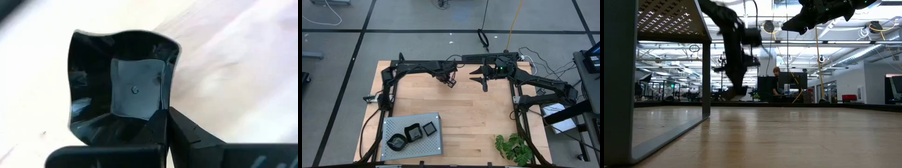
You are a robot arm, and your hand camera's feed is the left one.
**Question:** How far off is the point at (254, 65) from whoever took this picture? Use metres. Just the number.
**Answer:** 0.155

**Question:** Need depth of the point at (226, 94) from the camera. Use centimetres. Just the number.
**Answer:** 16.0

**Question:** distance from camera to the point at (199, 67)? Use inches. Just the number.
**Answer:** 6.2

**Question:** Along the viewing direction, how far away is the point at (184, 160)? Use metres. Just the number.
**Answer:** 0.065

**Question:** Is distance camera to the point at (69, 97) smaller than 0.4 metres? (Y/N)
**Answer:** Y.

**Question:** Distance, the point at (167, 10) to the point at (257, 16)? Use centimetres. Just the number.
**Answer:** 9.0

